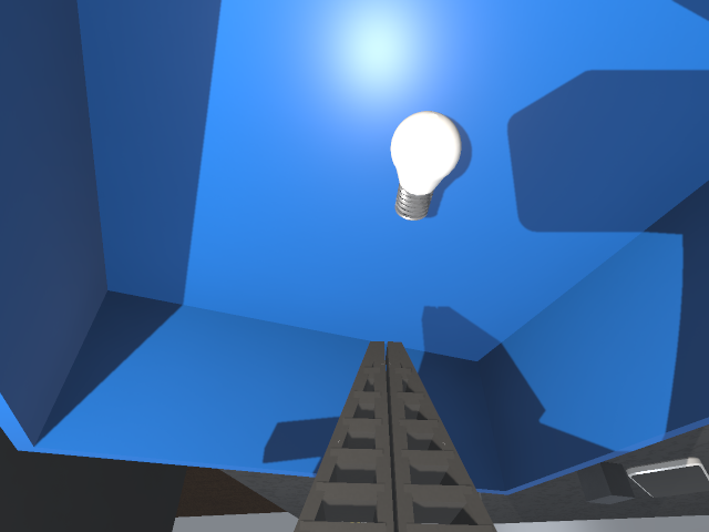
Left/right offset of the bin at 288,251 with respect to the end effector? left 3.9cm
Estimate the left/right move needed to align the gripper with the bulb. right 0.9cm
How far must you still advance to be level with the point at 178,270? about 5.4cm
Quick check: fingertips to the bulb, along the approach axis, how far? about 3.2cm
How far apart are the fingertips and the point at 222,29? about 10.3cm
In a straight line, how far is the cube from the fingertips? about 42.0cm
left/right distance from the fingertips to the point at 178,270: left 9.0cm
